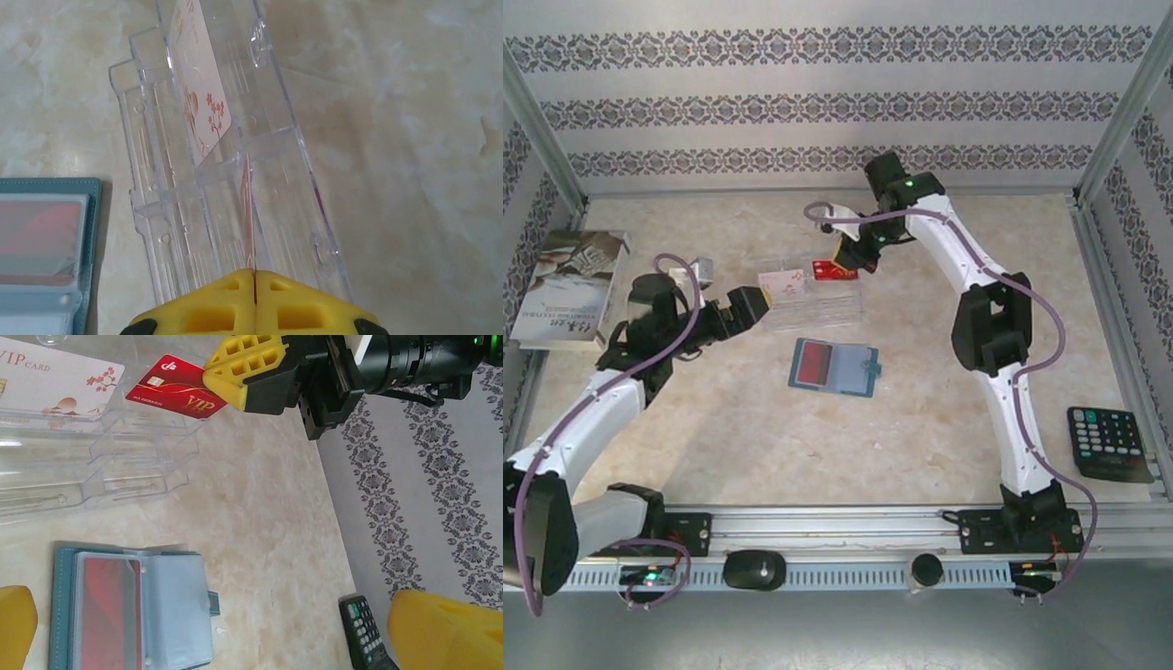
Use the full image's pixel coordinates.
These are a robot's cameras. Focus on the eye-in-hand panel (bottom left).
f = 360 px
TCP approach distance the white VIP card located at (48,379) (millimetres) = 138
L/R of the red credit card located at (109,618) w.r.t. gripper = left
lateral correction for the white VIP card located at (48,379) = left
the holder located at (143,614) offset from fingertips (millimetres) = 55 to the left; 153 down; 139 forward
end effector to the red credit card located at (109,618) axial (millimetres) = 120
